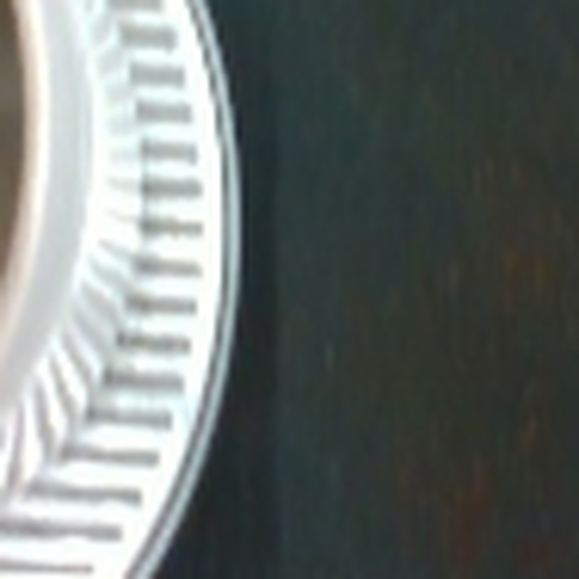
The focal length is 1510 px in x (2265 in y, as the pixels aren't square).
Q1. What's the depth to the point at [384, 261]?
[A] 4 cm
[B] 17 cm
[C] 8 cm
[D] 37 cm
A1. D

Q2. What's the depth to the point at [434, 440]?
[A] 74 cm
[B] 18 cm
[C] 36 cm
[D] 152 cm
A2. C

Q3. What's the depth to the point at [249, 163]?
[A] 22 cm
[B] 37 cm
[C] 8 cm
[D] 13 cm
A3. B

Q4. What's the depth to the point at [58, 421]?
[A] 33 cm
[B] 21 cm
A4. A

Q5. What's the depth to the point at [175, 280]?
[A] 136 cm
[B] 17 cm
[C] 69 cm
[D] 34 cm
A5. D

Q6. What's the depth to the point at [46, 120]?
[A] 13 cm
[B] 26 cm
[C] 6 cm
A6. B

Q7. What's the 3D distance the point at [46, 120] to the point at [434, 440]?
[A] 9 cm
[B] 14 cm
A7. B

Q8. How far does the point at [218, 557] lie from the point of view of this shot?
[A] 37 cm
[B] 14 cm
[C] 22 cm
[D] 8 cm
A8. A

